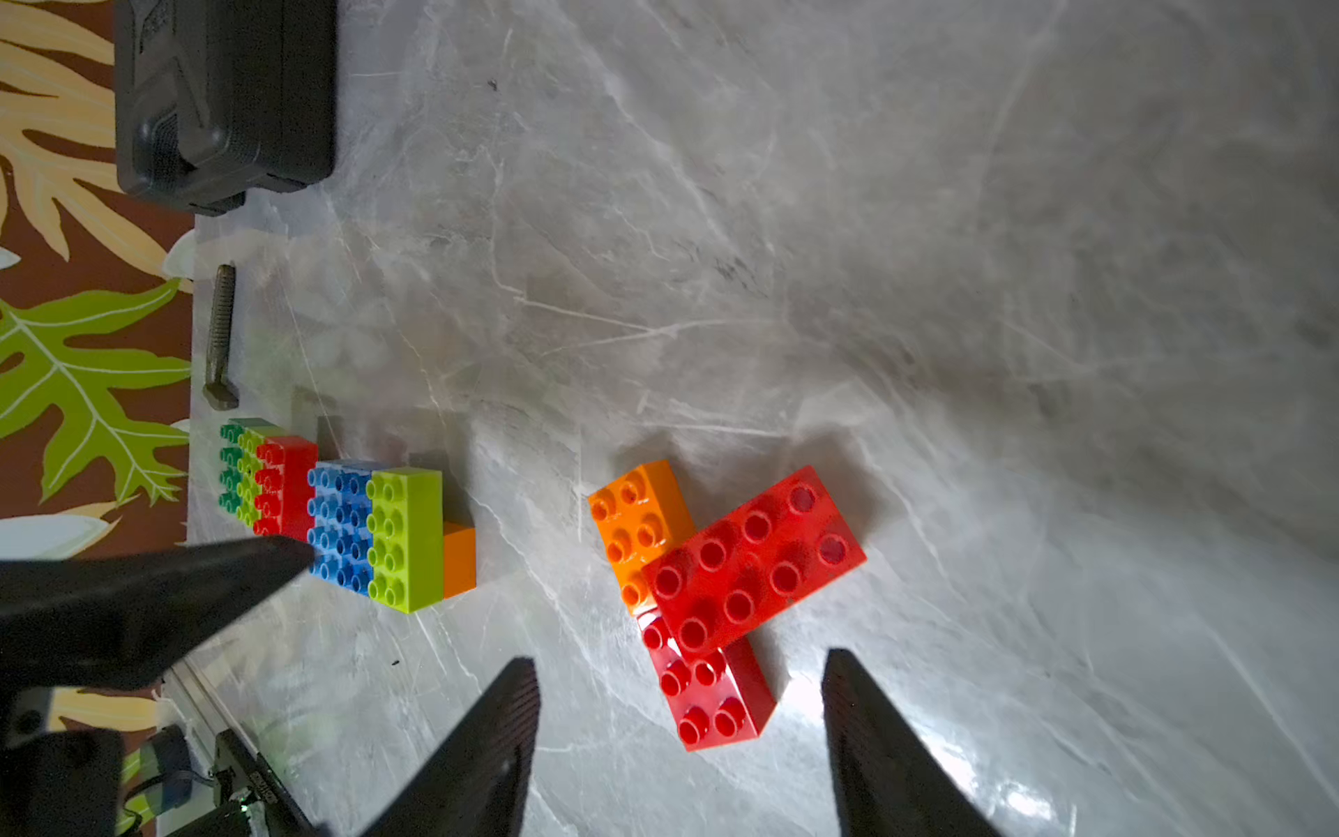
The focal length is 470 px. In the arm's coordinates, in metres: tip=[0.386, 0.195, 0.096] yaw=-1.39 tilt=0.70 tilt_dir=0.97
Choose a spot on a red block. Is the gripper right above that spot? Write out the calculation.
Red block: pixel (778, 547)
Spot straight below the gripper: (766, 593)
Offset right in the picture ≈ 0.002 m
Offset up in the picture ≈ 0.013 m
Picture right, in the arm's axes = (cos(yaw), sin(yaw)) = (cos(-1.39), sin(-1.39)) = (0.180, -0.984)
Picture up, in the arm's axes = (-sin(yaw), cos(yaw)) = (0.984, 0.180)
Move = offset right × picture right + offset up × picture up = 0.002 × (0.180, -0.984) + 0.013 × (0.984, 0.180) = (0.013, 0.000) m
New position = tip + move = (0.386, 0.195) + (0.013, 0.000) = (0.399, 0.195) m
Length of the move = √(0.013² + 0.000²) = 0.013 m
Lined up (within 0.02 m)? 0.013 < 0.02, so yes
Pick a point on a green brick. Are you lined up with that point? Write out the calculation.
Green brick: pixel (402, 489)
Spot straight below the gripper: (766, 593)
Offset right in the picture ≈ -0.183 m
Offset up in the picture ≈ 0.017 m
Picture right, in the arm's axes = (cos(yaw), sin(yaw)) = (cos(-1.39), sin(-1.39)) = (0.180, -0.984)
Picture up, in the arm's axes = (-sin(yaw), cos(yaw)) = (0.984, 0.180)
Move = offset right × picture right + offset up × picture up = -0.183 × (0.180, -0.984) + 0.017 × (0.984, 0.180) = (-0.016, 0.183) m
New position = tip + move = (0.386, 0.195) + (-0.016, 0.183) = (0.370, 0.378) m
Length of the move = √((-0.016)² + 0.183²) = 0.184 m
Lined up (within 0.02 m)? 0.184 ≥ 0.02, so no
